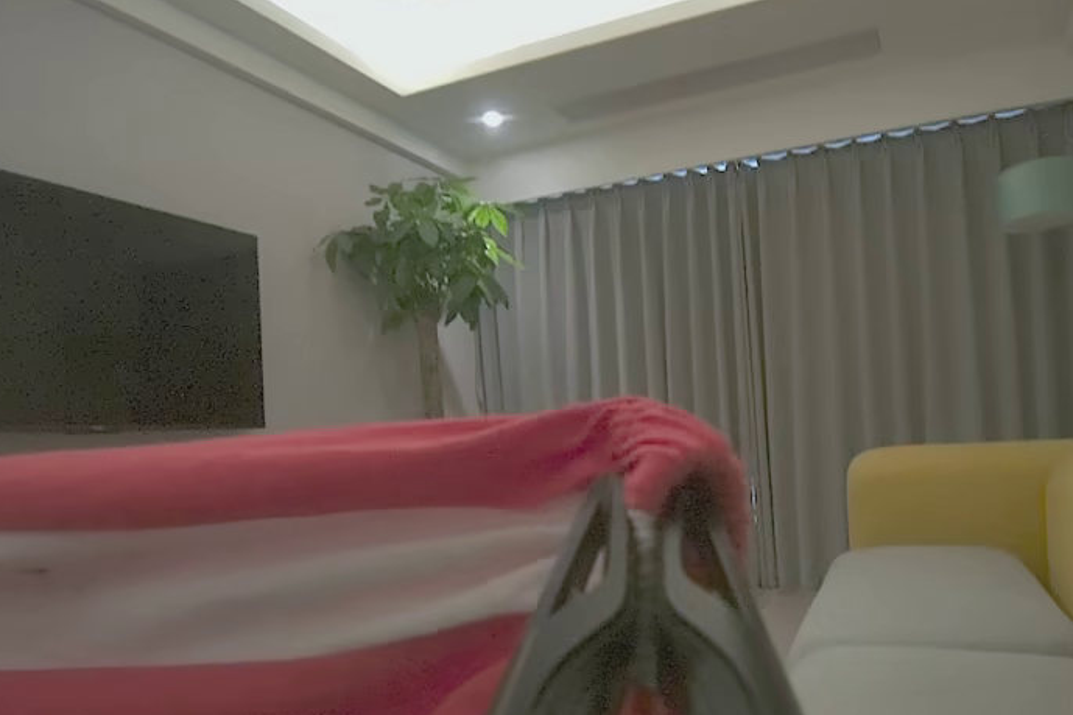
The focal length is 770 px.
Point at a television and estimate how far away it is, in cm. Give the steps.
Pixel: (45, 304)
Edges: (45, 183), (48, 431)
Span in the image = √((48 − 45)² + (431 − 183)²) = 248 px
Actual span ≈ 69.6 cm
Depth = focal length × actual span ÷ span in the image = 770 × 69.6 ÷ 248 = 216.1 cm
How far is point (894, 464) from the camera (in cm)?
270.1
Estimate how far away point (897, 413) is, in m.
3.411
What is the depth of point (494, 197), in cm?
416.5
